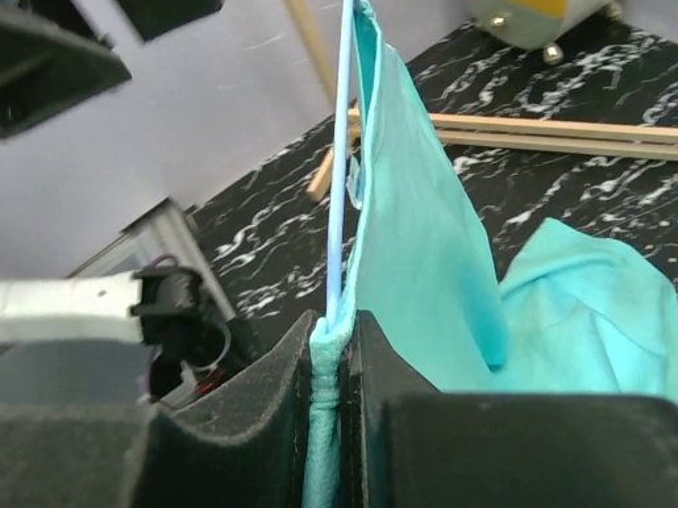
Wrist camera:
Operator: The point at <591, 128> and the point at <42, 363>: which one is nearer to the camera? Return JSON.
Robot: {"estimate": "point at <591, 128>"}
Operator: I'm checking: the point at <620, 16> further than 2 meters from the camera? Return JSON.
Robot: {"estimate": false}
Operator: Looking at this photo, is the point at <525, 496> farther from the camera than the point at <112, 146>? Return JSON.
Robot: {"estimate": false}
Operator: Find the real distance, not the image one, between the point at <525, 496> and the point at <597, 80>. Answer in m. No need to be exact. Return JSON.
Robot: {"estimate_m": 0.80}
